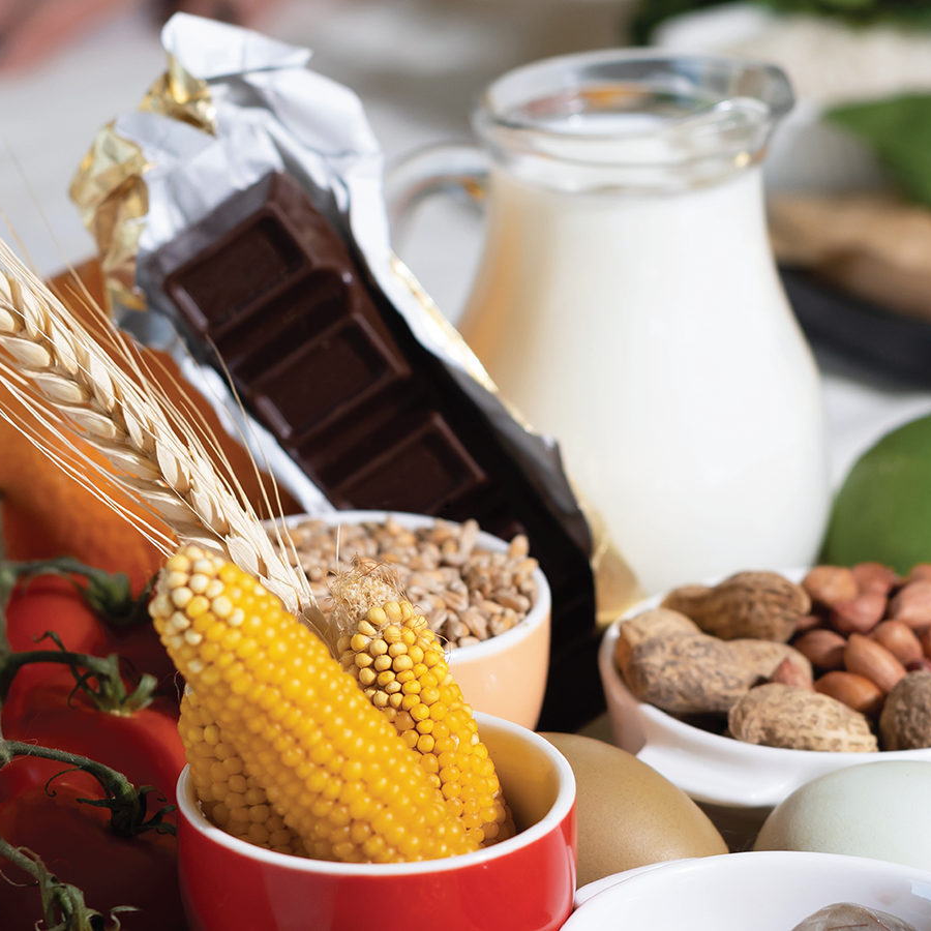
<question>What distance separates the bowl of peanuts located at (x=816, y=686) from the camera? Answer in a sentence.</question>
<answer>From the viewpoint of this photo, the bowl of peanuts located at (x=816, y=686) is 0.451 m away.</answer>
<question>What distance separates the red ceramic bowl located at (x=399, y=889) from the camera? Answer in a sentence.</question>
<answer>From the viewpoint of this photo, the red ceramic bowl located at (x=399, y=889) is 0.339 m away.</answer>
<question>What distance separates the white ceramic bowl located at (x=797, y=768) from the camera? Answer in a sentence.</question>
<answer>From the viewpoint of this photo, the white ceramic bowl located at (x=797, y=768) is 0.422 m away.</answer>
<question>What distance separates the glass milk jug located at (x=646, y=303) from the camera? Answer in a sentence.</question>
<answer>From the viewpoint of this photo, the glass milk jug located at (x=646, y=303) is 0.490 m away.</answer>
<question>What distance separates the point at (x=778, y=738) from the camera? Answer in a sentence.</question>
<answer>From the viewpoint of this photo, the point at (x=778, y=738) is 0.426 m away.</answer>
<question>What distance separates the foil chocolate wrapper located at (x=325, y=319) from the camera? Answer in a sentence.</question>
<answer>From the viewpoint of this photo, the foil chocolate wrapper located at (x=325, y=319) is 0.471 m away.</answer>
